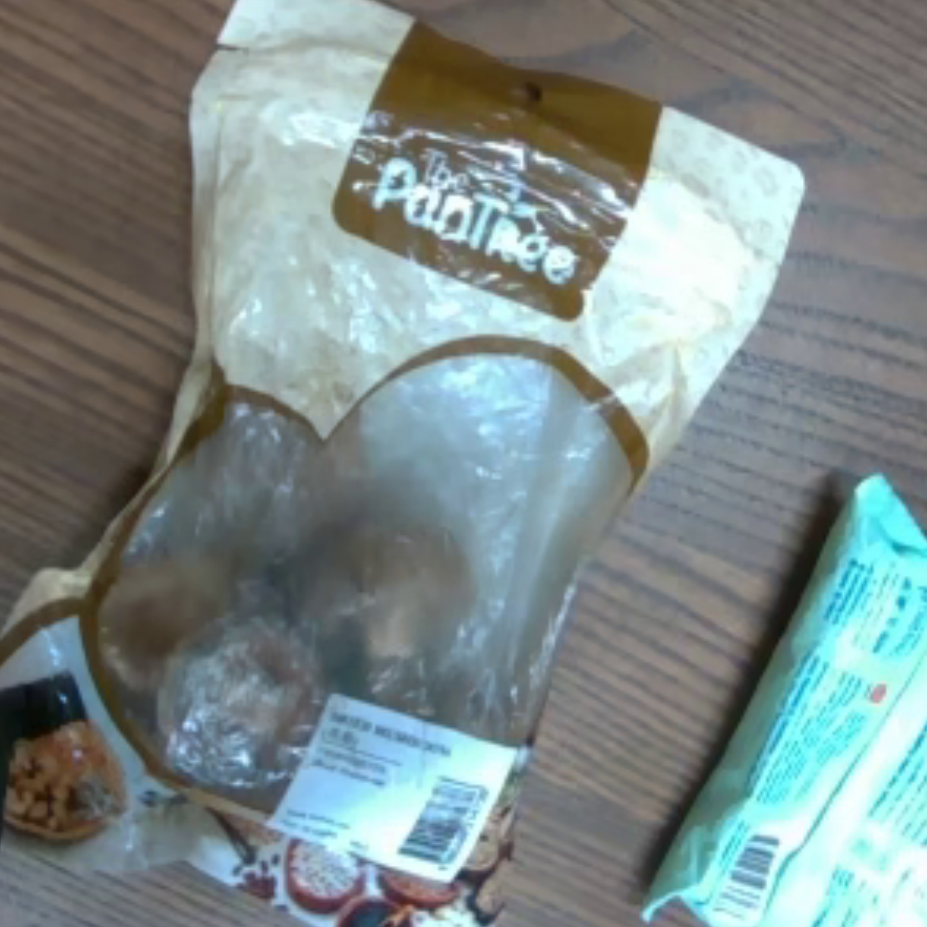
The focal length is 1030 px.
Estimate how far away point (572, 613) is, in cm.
27.6
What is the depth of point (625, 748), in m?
0.278
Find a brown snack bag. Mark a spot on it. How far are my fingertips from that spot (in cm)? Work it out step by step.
Where the fingertips would meet: at (470, 742), depth ≈ 9.5 cm
Brown snack bag: at (493, 238), depth ≈ 25.2 cm
Forward = object depth − fingertip depth = 25.2 − 9.5 = 15.7 cm
Right of the fingertips ≈ 0.4 cm
Down from the fingertips ≈ -6.9 cm
Total distance = √(forward² + right² + down²) = √(15.7² + 0.4² + (-6.9)²) = 17.2 cm
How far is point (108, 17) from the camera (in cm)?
26.5
